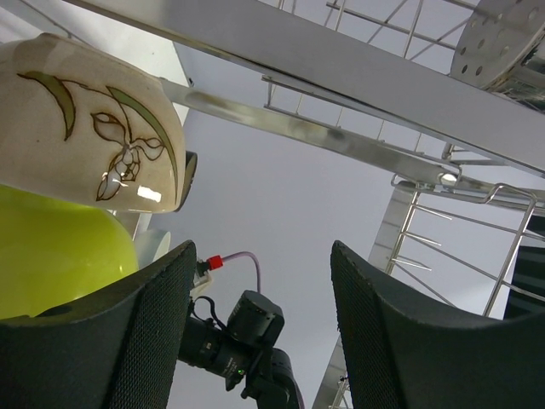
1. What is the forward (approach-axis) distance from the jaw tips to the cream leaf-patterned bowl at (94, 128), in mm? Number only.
30
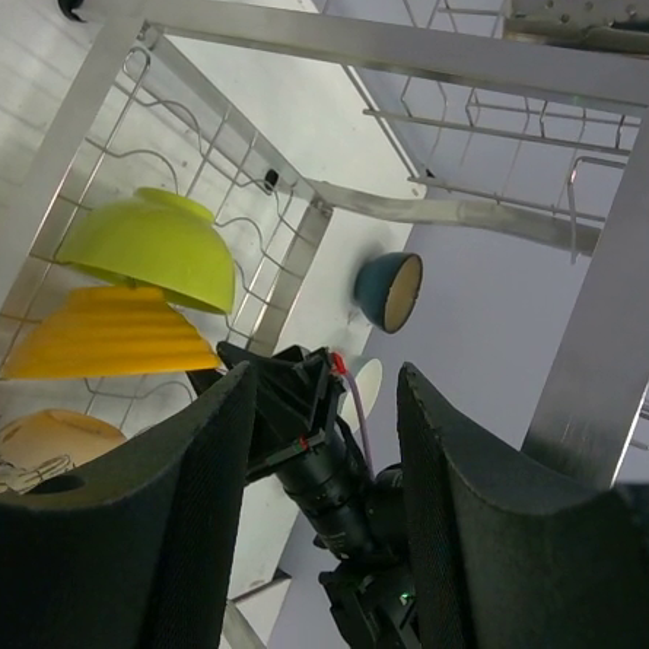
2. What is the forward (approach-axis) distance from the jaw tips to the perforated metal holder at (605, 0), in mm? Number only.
159
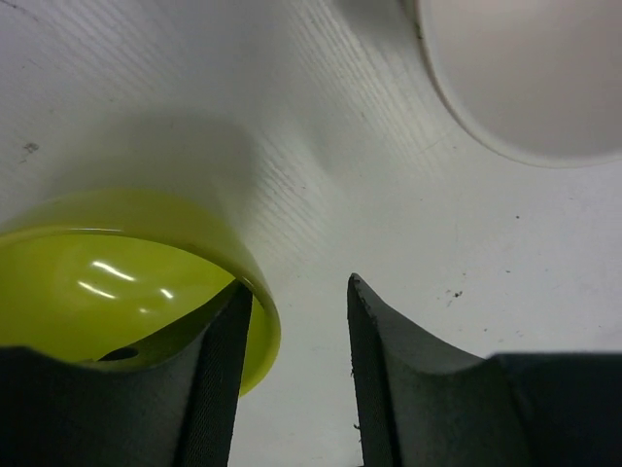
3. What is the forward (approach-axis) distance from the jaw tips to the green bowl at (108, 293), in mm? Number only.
19
